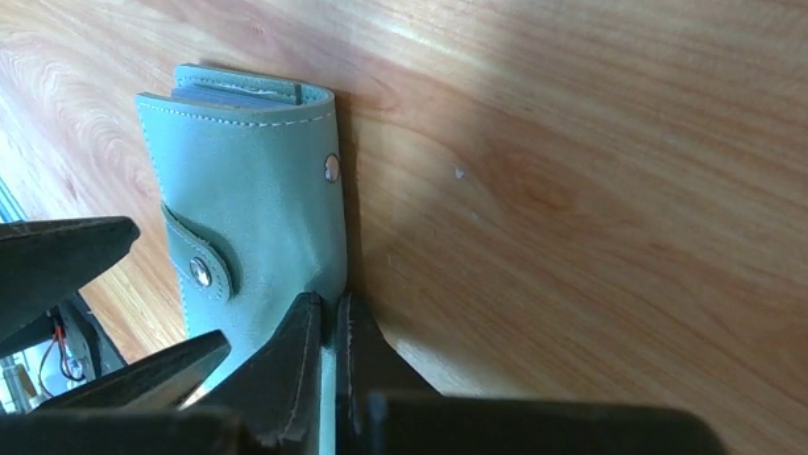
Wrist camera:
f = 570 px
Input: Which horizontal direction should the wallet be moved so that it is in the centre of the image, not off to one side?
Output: right
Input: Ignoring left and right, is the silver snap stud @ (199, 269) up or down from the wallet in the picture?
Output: down
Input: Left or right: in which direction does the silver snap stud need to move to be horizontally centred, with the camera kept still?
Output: right
